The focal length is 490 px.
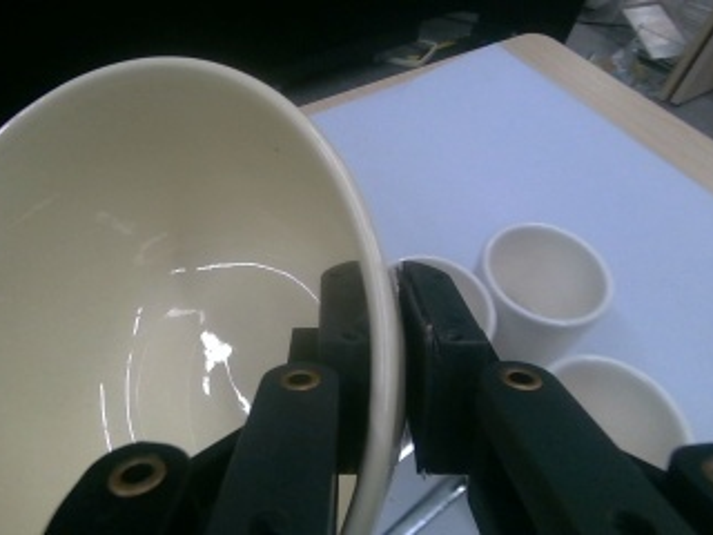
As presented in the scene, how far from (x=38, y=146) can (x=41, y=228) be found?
1.9 centimetres

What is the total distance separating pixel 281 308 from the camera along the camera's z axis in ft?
0.40

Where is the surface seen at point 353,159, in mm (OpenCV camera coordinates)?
(-3, -86, 384)

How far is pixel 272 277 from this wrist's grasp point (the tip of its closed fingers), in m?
0.03

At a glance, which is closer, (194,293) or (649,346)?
(194,293)

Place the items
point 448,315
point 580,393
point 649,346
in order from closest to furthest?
point 448,315 < point 580,393 < point 649,346

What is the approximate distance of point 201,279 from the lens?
0.13 metres

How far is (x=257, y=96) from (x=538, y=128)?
0.38 meters

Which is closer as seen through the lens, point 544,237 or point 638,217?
point 544,237

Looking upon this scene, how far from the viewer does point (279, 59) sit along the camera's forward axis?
88.1 cm

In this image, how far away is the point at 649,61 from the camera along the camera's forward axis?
1.68 metres

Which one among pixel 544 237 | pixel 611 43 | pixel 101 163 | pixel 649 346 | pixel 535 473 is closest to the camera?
pixel 535 473

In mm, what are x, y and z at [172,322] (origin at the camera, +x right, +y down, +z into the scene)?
(-48, 14, 125)

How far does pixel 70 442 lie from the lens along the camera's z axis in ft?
0.35

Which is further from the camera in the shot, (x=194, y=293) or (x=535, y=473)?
(x=194, y=293)

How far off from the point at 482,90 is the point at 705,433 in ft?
1.04

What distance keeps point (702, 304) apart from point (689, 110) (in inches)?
64.87

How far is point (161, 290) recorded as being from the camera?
0.12 m

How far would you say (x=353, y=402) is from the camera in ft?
0.23

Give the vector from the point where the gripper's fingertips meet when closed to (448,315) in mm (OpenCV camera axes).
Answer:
(11, 1, -34)

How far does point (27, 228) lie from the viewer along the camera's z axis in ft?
0.33

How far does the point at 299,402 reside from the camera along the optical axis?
6.0 cm

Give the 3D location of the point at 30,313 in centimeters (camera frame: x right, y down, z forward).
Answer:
(-7.3, 1.0, 10.4)

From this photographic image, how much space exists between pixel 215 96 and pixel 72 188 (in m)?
0.04

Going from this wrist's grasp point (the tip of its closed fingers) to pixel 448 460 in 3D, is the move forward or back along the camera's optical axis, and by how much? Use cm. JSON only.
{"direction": "back", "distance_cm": 4.0}

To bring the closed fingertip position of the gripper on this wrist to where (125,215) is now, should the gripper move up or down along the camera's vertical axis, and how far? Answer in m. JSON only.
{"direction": "up", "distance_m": 0.019}

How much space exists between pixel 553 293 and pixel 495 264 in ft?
0.14
